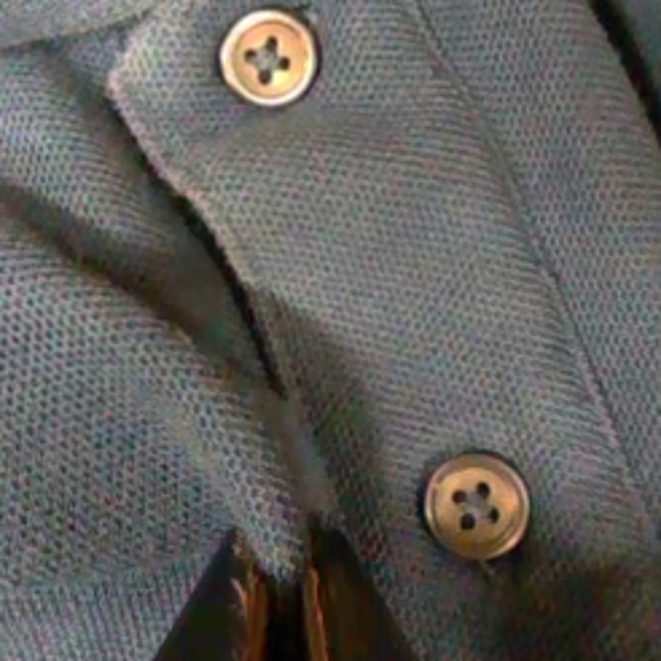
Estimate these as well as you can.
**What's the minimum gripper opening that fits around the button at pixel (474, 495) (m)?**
0.013 m

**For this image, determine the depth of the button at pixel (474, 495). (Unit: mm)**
105 mm

